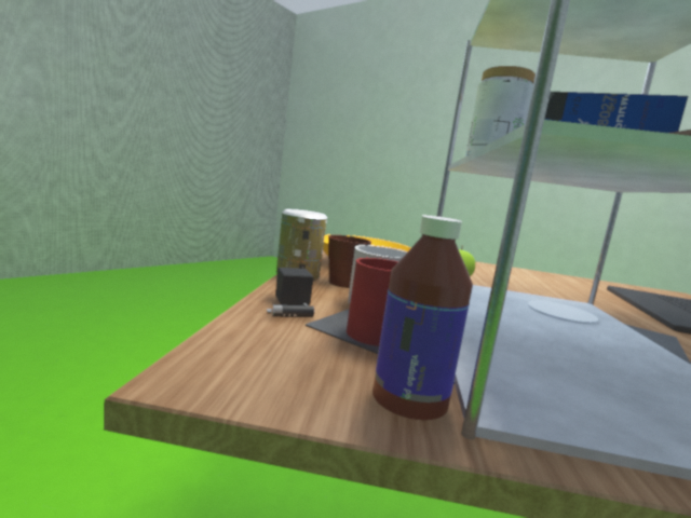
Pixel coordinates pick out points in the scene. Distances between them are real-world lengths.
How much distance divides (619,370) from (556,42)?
359 millimetres

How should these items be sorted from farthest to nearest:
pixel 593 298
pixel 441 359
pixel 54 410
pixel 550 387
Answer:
pixel 54 410, pixel 593 298, pixel 550 387, pixel 441 359

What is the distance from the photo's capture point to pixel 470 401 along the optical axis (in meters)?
0.283

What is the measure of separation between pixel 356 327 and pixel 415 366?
142 mm

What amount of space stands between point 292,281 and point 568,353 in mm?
343

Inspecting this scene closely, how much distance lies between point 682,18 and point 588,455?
22.15 inches

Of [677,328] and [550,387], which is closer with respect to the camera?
[550,387]

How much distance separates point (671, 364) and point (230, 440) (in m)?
0.506

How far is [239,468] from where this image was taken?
1.246m

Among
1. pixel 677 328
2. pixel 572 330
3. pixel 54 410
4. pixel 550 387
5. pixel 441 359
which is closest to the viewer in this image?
pixel 441 359

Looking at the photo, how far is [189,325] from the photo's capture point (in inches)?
89.94

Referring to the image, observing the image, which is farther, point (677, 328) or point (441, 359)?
point (677, 328)

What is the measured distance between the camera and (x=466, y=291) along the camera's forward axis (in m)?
0.291

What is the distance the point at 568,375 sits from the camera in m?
0.401

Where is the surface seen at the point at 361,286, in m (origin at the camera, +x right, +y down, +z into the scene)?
(0.017, 0.029, 0.423)

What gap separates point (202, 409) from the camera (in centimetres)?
27.8

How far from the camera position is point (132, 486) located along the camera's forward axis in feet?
3.698

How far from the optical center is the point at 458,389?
34.8 centimetres

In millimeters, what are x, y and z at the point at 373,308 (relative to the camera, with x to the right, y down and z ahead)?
(29, 51, 418)

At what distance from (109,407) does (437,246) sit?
25.9 centimetres

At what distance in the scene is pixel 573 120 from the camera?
0.419 meters

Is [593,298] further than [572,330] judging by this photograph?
Yes

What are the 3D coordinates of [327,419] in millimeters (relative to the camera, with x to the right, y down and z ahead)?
(-13, 115, 287)
